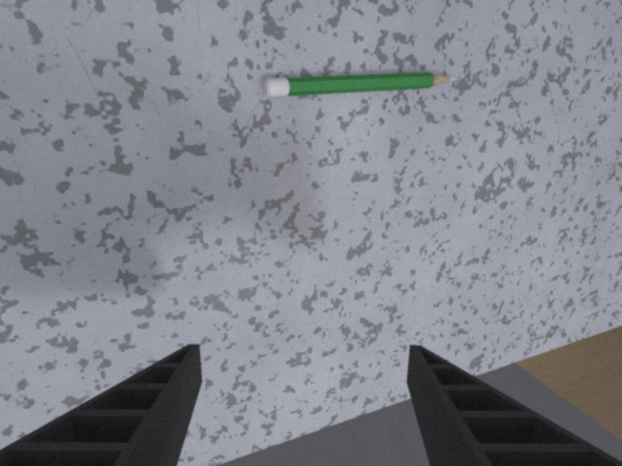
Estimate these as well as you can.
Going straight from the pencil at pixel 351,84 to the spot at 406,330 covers 5.9 in.
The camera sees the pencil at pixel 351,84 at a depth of 7.4 in.
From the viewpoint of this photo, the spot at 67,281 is 6.9 in away.
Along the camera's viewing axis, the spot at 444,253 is 9.9 in out.
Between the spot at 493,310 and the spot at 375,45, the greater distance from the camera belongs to the spot at 493,310.
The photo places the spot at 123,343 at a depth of 7.5 in.
